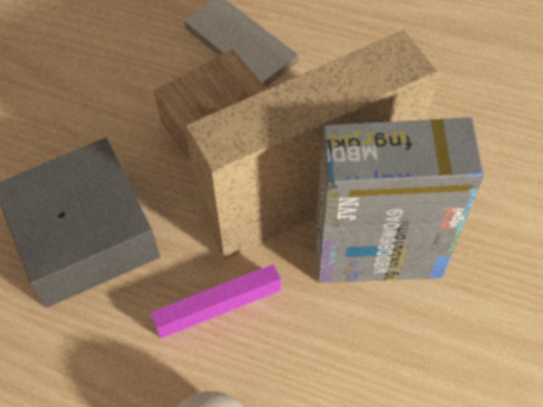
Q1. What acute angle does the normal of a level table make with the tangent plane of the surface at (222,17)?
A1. 90°

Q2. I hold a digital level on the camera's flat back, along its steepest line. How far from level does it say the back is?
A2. 31°

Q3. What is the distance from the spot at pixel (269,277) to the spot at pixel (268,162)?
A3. 2.7 inches

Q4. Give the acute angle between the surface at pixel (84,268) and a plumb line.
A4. 1°

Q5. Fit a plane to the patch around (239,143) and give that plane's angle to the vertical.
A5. 90°

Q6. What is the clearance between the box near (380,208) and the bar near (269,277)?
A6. 0.8 inches

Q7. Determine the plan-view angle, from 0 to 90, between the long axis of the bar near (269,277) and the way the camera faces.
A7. 67°

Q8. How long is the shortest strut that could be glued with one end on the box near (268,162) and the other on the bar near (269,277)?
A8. 0.8 inches

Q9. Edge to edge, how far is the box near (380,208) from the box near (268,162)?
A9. 0.3 inches

